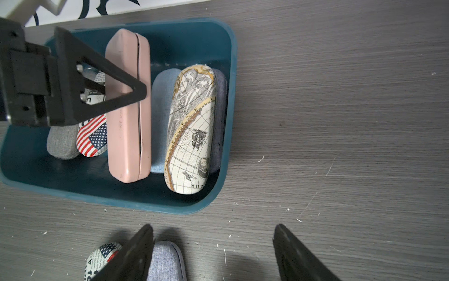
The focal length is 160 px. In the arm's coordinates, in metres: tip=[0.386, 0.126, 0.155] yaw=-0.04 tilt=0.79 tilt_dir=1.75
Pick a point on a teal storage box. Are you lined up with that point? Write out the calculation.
Teal storage box: at (170, 204)
Where the gripper would land if it went straight down: (237, 209)
Offset right in the picture: about -0.070 m
Offset up in the picture: about 0.009 m
Picture right, in the arm's axes = (cos(yaw), sin(yaw)) = (cos(-0.04), sin(-0.04)) = (0.999, -0.040)
Picture up, in the arm's axes = (-sin(yaw), cos(yaw)) = (0.040, 0.999)
Move = offset right * picture right + offset up * picture up = -0.070 * (0.999, -0.040) + 0.009 * (0.040, 0.999) = (-0.070, 0.012) m
Target = tip + move = (0.386, 0.126) + (-0.070, 0.012) = (0.316, 0.138) m
Length of the move = sqrt((-0.070)^2 + 0.012^2) = 0.071 m
Lined up (within 0.02 m)? 0.071 >= 0.02, so no
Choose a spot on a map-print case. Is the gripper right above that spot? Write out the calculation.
Map-print case: at (192, 128)
Where the gripper would land if it went straight down: (237, 209)
Offset right in the picture: about -0.046 m
Offset up in the picture: about 0.090 m
Picture right, in the arm's axes = (cos(yaw), sin(yaw)) = (cos(-0.04), sin(-0.04)) = (0.999, -0.040)
Picture up, in the arm's axes = (-sin(yaw), cos(yaw)) = (0.040, 0.999)
Move = offset right * picture right + offset up * picture up = -0.046 * (0.999, -0.040) + 0.090 * (0.040, 0.999) = (-0.042, 0.092) m
Target = tip + move = (0.386, 0.126) + (-0.042, 0.092) = (0.344, 0.218) m
Length of the move = sqrt((-0.042)^2 + 0.092^2) = 0.101 m
Lined up (within 0.02 m)? 0.101 >= 0.02, so no
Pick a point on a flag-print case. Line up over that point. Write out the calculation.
Flag-print case: at (93, 138)
Where the gripper would land if it went straight down: (237, 209)
Offset right in the picture: about -0.220 m
Offset up in the picture: about 0.096 m
Picture right, in the arm's axes = (cos(yaw), sin(yaw)) = (cos(-0.04), sin(-0.04)) = (0.999, -0.040)
Picture up, in the arm's axes = (-sin(yaw), cos(yaw)) = (0.040, 0.999)
Move = offset right * picture right + offset up * picture up = -0.220 * (0.999, -0.040) + 0.096 * (0.040, 0.999) = (-0.216, 0.105) m
Target = tip + move = (0.386, 0.126) + (-0.216, 0.105) = (0.170, 0.231) m
Length of the move = sqrt((-0.216)^2 + 0.105^2) = 0.240 m
Already lined up (within 0.02 m)? 0.240 >= 0.02, so no
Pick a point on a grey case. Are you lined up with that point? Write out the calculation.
Grey case: at (62, 143)
Where the gripper would land if it went straight down: (237, 209)
Offset right in the picture: about -0.284 m
Offset up in the picture: about 0.093 m
Picture right, in the arm's axes = (cos(yaw), sin(yaw)) = (cos(-0.04), sin(-0.04)) = (0.999, -0.040)
Picture up, in the arm's axes = (-sin(yaw), cos(yaw)) = (0.040, 0.999)
Move = offset right * picture right + offset up * picture up = -0.284 * (0.999, -0.040) + 0.093 * (0.040, 0.999) = (-0.280, 0.104) m
Target = tip + move = (0.386, 0.126) + (-0.280, 0.104) = (0.106, 0.230) m
Length of the move = sqrt((-0.280)^2 + 0.104^2) = 0.299 m
Lined up (within 0.02 m)? 0.299 >= 0.02, so no
